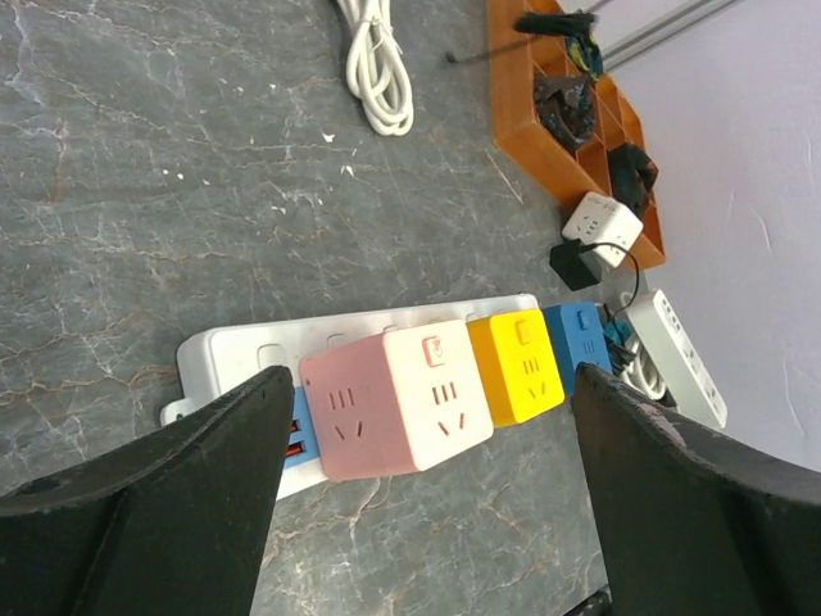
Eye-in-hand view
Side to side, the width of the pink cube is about 8 cm.
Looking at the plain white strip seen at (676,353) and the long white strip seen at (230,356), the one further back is the plain white strip.
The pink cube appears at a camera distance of 22 cm.
